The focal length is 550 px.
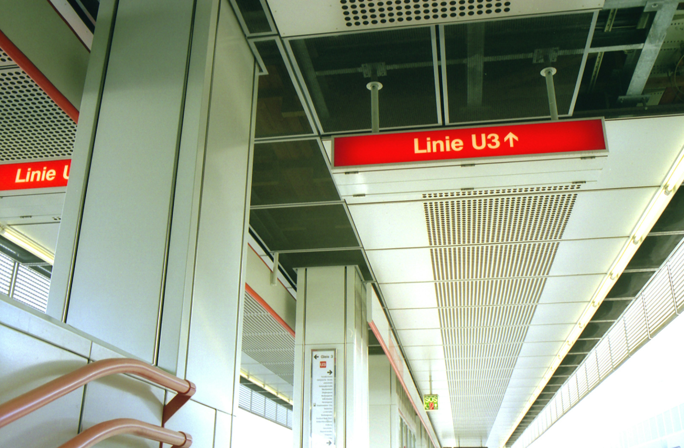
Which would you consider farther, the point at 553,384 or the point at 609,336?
the point at 553,384

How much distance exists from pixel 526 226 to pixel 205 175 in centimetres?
402

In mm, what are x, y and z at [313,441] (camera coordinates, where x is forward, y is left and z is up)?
(6012, 310, -2359)

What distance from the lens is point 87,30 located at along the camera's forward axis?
3445mm

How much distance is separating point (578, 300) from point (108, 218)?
7.26 meters

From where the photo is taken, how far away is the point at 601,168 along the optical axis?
340 centimetres

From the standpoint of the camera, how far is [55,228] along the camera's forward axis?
17.5ft

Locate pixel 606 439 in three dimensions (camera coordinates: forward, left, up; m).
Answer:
(14.81, -7.05, -5.77)

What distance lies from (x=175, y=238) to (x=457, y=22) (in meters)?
2.07

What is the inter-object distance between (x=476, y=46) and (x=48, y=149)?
3.35 metres

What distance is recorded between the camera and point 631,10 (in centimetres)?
351

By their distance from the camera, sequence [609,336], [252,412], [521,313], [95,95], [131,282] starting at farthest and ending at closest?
1. [252,412]
2. [609,336]
3. [521,313]
4. [95,95]
5. [131,282]

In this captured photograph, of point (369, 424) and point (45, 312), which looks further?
point (369, 424)

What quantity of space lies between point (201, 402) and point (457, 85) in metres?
2.67

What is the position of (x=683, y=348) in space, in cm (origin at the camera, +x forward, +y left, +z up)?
(868, -535, -194)

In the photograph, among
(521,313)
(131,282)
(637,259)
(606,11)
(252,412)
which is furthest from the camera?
(252,412)

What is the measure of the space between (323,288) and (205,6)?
4.37 metres

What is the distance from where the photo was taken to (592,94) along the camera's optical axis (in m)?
4.17

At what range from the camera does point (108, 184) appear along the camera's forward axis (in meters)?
2.65

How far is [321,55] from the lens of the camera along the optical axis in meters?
3.68

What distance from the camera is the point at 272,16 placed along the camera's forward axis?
3.35 metres

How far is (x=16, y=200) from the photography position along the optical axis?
4578mm

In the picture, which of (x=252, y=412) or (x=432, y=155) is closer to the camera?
(x=432, y=155)
